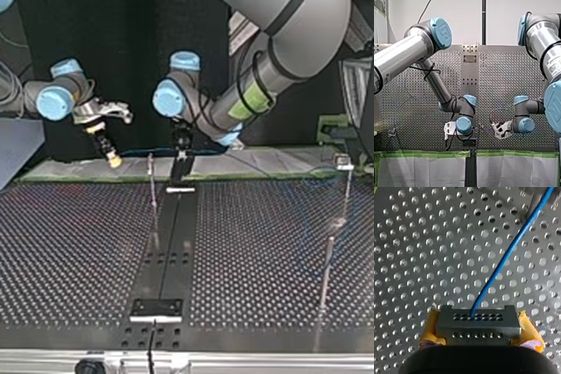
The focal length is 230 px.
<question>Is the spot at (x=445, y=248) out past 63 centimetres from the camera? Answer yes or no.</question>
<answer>no</answer>
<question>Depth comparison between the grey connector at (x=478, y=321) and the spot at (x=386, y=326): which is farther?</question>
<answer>the spot at (x=386, y=326)</answer>
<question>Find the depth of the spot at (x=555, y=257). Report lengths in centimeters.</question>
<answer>28.2 centimetres</answer>
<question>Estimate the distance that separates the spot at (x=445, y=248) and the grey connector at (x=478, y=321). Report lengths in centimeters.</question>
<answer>19.5 centimetres</answer>
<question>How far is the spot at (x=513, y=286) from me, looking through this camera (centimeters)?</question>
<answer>29.2 centimetres</answer>
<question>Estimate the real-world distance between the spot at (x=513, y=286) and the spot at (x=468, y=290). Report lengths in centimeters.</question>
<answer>5.7 centimetres</answer>
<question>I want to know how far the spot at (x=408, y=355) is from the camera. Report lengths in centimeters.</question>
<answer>31.7 centimetres</answer>
